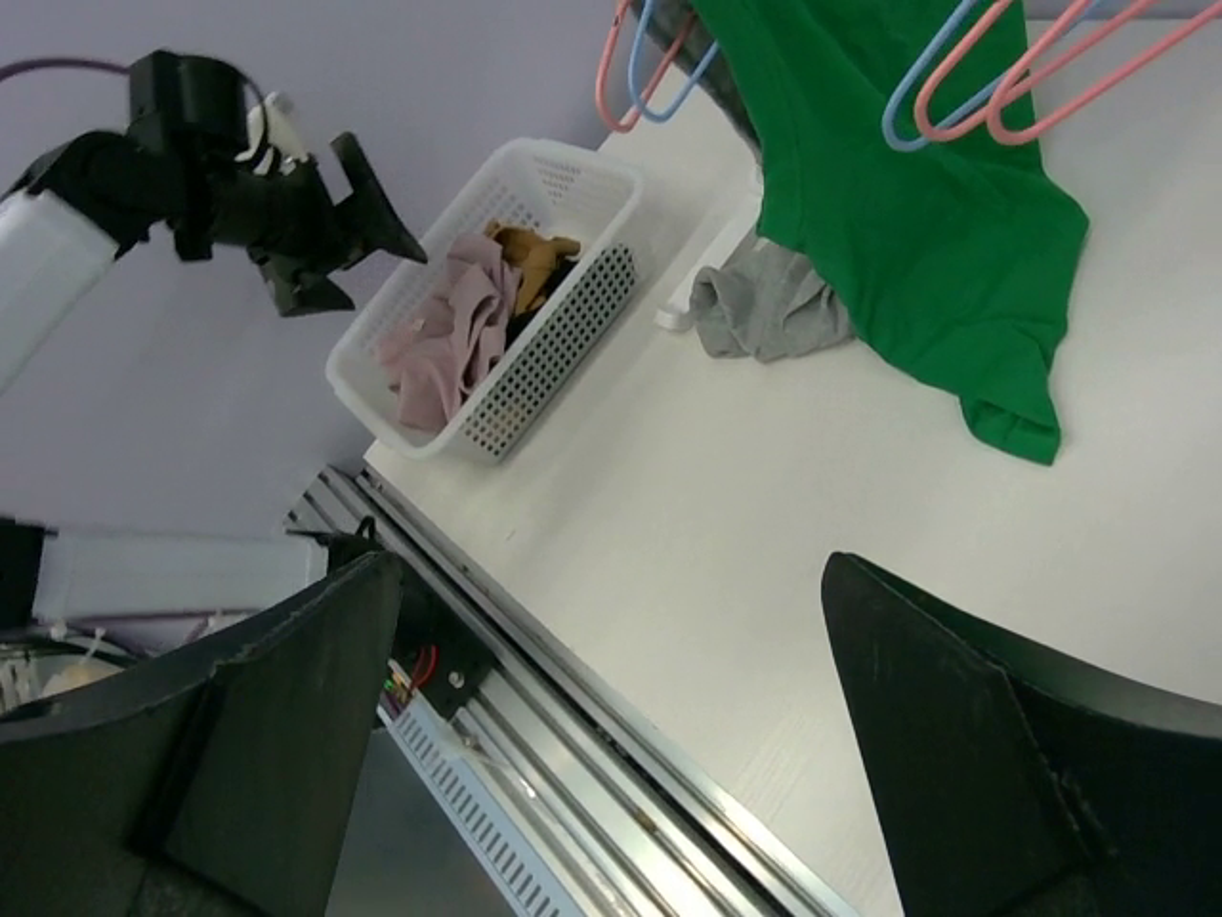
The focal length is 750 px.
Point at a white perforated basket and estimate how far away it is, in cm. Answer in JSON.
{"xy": [562, 190], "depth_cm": 83.2}
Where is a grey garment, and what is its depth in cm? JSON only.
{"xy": [766, 306], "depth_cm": 65.0}
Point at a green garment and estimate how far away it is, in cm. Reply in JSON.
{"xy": [948, 243], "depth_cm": 55.9}
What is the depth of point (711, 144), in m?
0.830
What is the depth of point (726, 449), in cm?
63.4
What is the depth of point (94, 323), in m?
0.708
